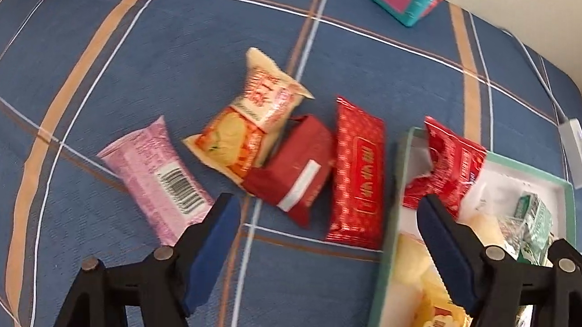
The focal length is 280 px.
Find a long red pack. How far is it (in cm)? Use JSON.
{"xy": [357, 180], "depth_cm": 21.0}
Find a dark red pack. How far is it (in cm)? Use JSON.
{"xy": [294, 171], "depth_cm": 19.7}
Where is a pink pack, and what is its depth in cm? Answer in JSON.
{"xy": [157, 176], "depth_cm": 16.3}
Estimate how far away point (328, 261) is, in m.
0.201
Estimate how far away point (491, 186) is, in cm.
26.7
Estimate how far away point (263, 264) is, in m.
0.188
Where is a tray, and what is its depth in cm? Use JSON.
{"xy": [389, 221], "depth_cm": 21.4}
